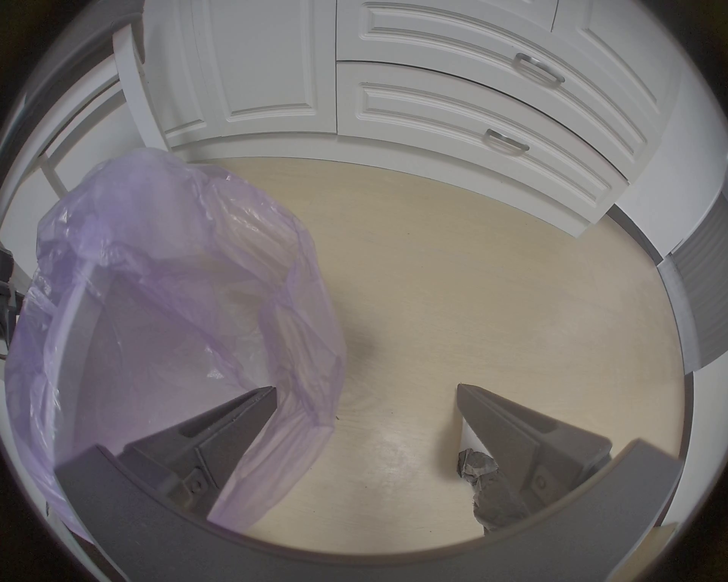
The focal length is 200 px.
3D distance between the surface at [447, 242] and the surface at [362, 265]: 17.7 centimeters
camera distance difference the surface at [362, 265] vs the surface at [438, 459]: 13.4 centimeters
viewer distance to the surface at [373, 416]: 21.7 centimeters
distance camera to the surface at [315, 440]: 20.0 centimeters
